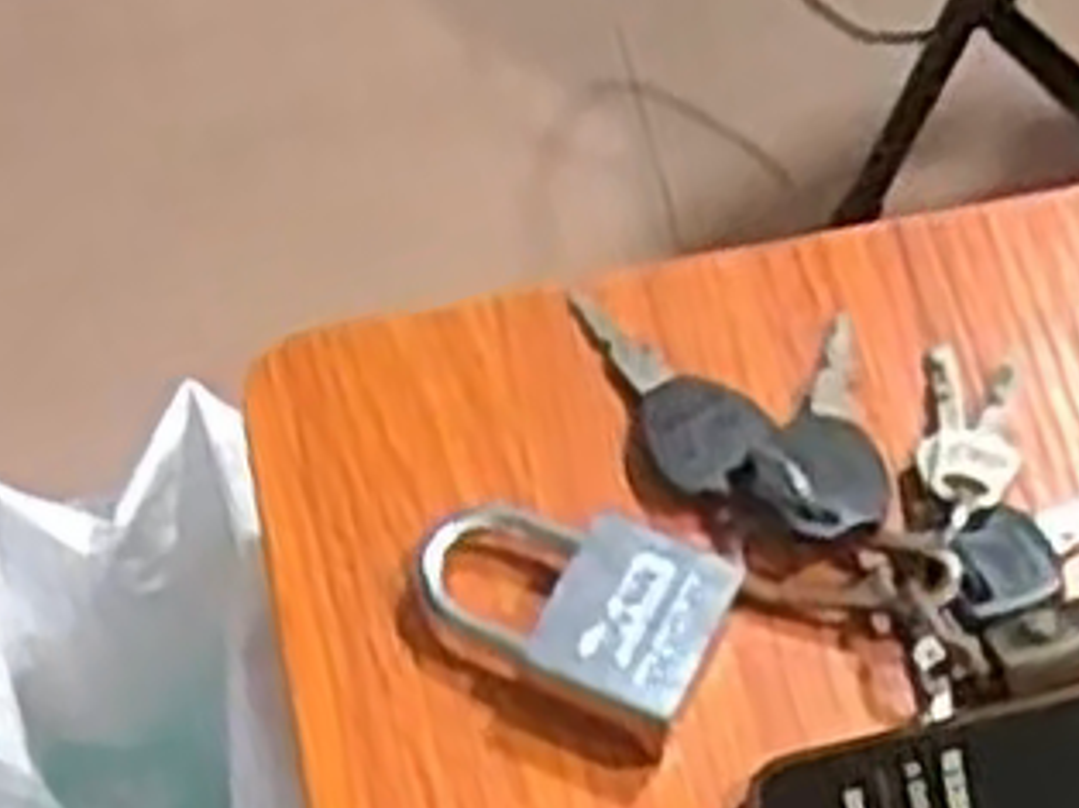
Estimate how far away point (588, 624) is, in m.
0.417
